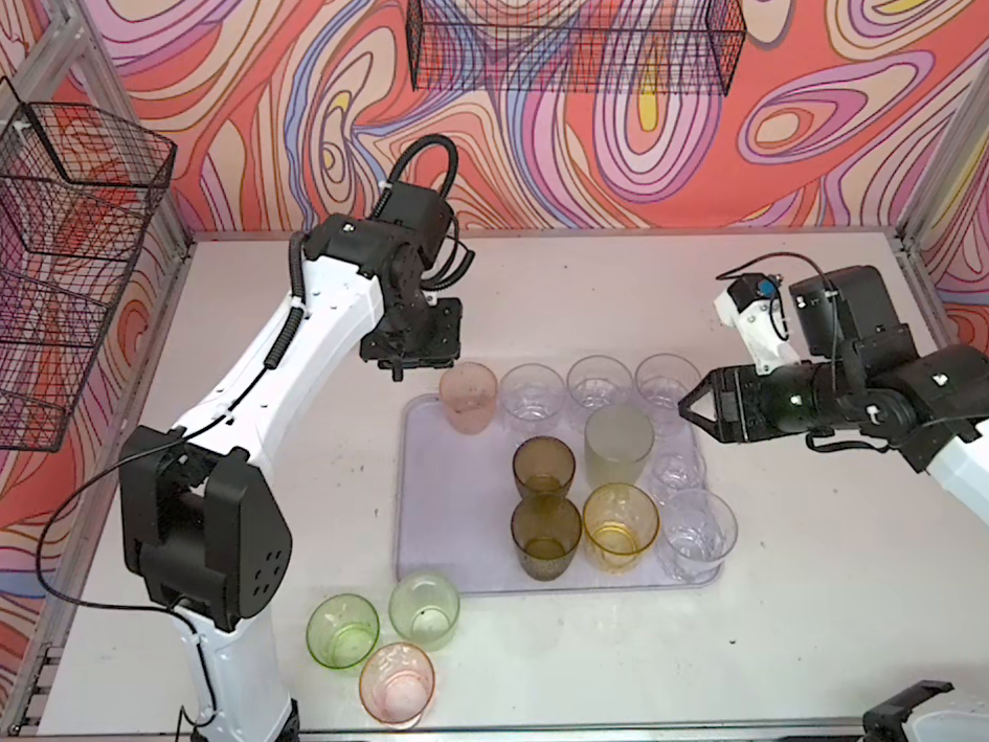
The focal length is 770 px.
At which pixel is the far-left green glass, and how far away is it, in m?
(343, 629), 0.838 m
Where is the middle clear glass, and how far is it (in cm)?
(532, 395), 99.3 cm
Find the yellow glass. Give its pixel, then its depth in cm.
(621, 522), 90.6 cm
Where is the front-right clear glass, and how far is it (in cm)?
(699, 531), 91.5 cm
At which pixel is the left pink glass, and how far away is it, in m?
(397, 683), 0.810 m
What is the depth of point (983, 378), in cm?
51.7
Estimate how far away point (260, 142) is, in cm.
113.8
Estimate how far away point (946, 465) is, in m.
0.505
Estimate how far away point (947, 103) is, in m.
1.097
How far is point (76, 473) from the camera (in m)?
0.990
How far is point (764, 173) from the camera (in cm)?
118.8
